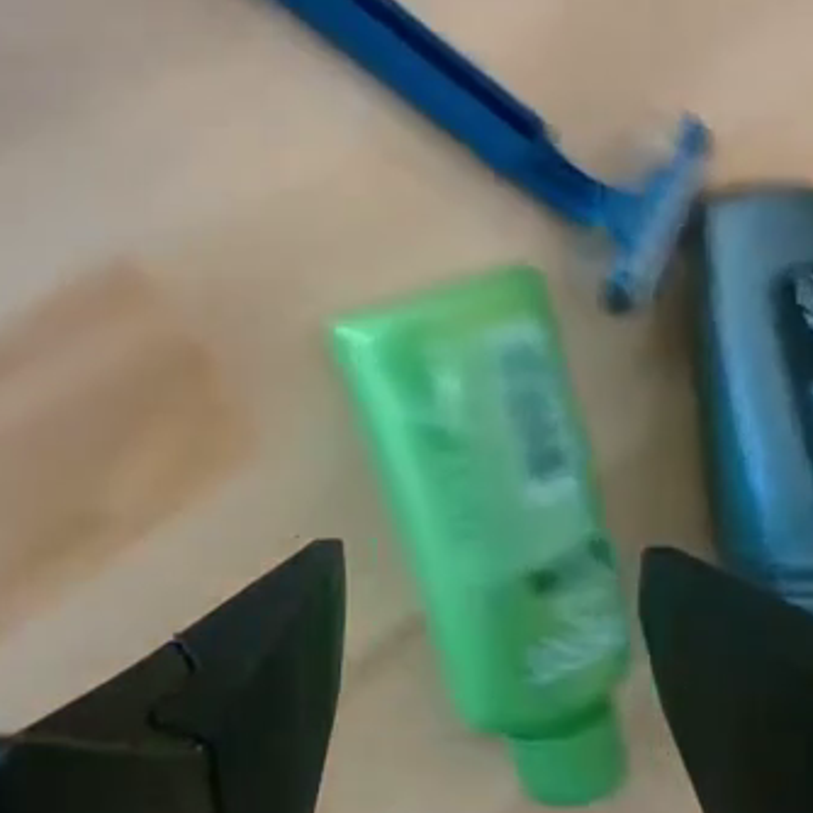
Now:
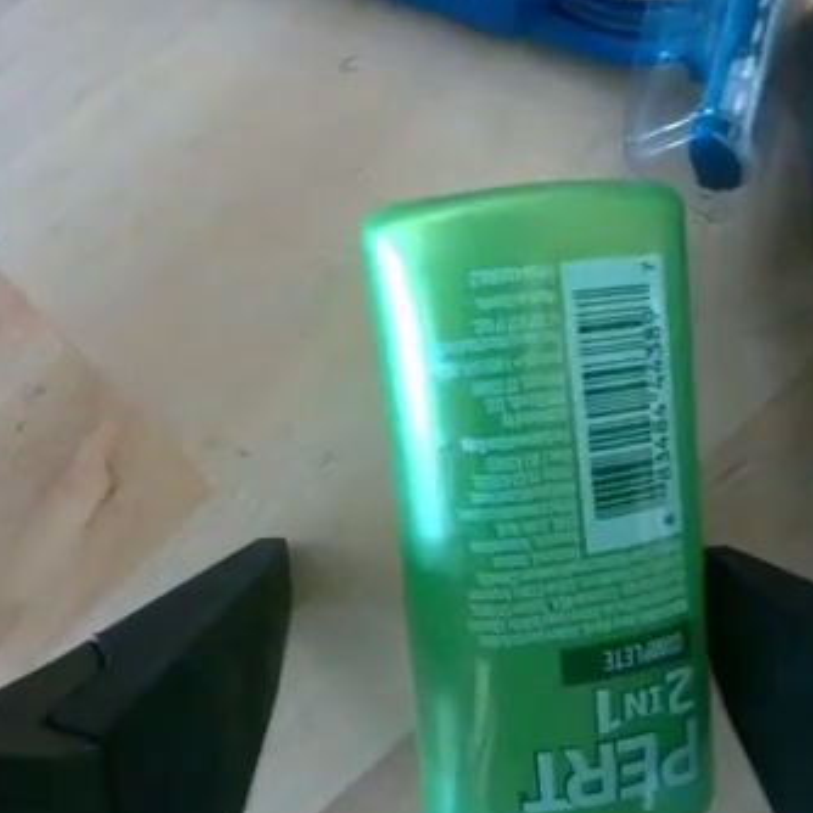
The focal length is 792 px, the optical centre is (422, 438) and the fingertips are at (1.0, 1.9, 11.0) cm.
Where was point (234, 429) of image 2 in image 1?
[286, 401]
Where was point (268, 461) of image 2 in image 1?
[307, 427]
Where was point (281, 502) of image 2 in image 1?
[315, 458]
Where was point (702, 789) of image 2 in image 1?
[627, 649]
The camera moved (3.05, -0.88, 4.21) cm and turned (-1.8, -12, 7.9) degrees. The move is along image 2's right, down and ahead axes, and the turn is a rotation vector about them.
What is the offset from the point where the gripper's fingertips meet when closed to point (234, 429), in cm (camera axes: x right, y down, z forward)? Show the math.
Same point in image 1: (286, 401)
Lens distortion: small
Corrected for the turn = (286, 401) rotated by (1.8, 12, -7.9) degrees = (447, 384)
Parallax in x = 447 - 234 = 213 px
Pixels from centre = 447 - 422 = 25 px
Depth = (focal length * move right - pixels from centre * move ahead) / parallax = (792 * 3.05 - 25 * 4.21) / 213 = (2415.6 - 105.25) / 213 = 2310.35 / 213 = 10.8 cm
Right of the camera = (x - centre x) * depth / focal length = (234 - 422) * 10.8 / 792 = -2.6 cm
Down from the camera = (y - centre y) * depth / focal length = (429 - 438) * 10.8 / 792 = -0.1 cm
Offset = (right, down, depth) - fingertips = (-2.6, -0.1, 10.8) - (1.0, 1.9, 11.0) = (-3.6, -2.0, -0.2) cm
Would the fingertips close on that exact spot? no
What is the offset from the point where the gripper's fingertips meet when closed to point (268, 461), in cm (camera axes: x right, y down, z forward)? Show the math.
Same point in image 1: (307, 427)
Lens distortion: small
Corrected for the turn = (307, 427) rotated by (1.8, 12, -7.9) degrees = (471, 407)
Parallax in x = 471 - 268 = 203 px
Pixels from centre = 471 - 422 = 49 px
Depth = (focal length * move right - pixels from centre * move ahead) / parallax = (792 * 3.05 - 49 * 4.21) / 203 = (2415.6 - 206.29) / 203 = 2209.31 / 203 = 10.9 cm
Right of the camera = (x - centre x) * depth / focal length = (268 - 422) * 10.9 / 792 = -2.1 cm
Down from the camera = (y - centre y) * depth / focal length = (461 - 438) * 10.9 / 792 = 0.3 cm
Offset = (right, down, depth) - fingertips = (-2.1, 0.3, 10.9) - (1.0, 1.9, 11.0) = (-3.1, -1.6, -0.1) cm
Would the fingertips close on that exact spot? maybe
